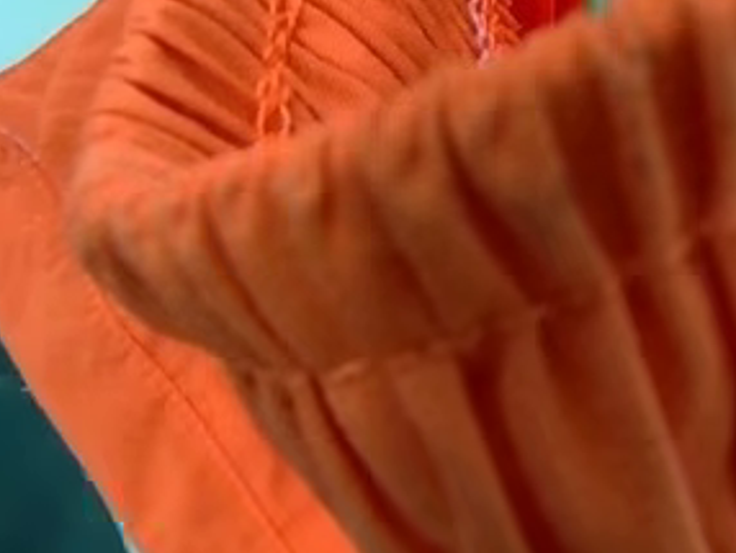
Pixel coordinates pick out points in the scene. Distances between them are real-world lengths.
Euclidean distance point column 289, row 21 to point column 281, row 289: 1.3 inches.
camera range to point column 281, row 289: 2.8 inches.
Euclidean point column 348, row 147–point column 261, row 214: 0.3 inches.
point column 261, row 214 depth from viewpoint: 2.8 inches.
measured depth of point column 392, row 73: 4.0 inches.
